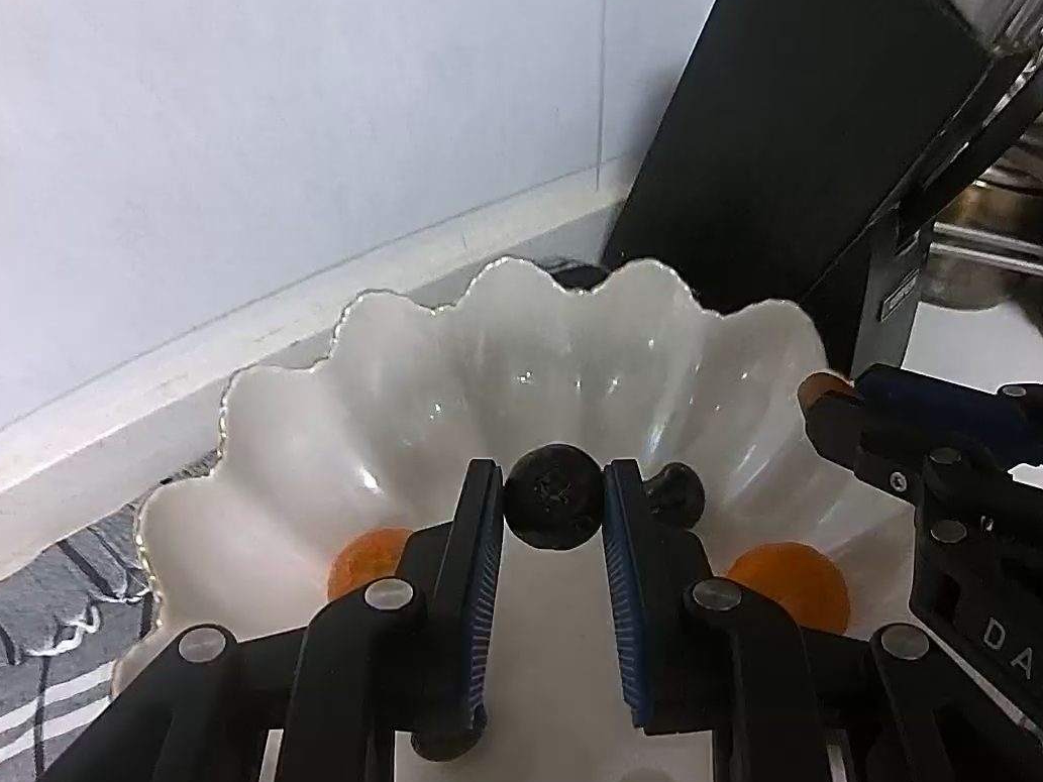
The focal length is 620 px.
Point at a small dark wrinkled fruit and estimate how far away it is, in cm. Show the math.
Location: (555, 487)
Edge pixels: (554, 444), (554, 549)
Span in the image = 549 - 444 = 105 px
Physical span ≈ 2.1 cm
Depth = focal length · physical span / span in the image = 620 · 2.1 / 105 = 12.4 cm
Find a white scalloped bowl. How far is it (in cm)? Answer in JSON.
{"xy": [342, 446], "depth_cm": 23.4}
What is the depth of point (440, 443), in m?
0.253
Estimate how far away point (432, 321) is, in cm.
25.7
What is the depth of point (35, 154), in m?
0.164
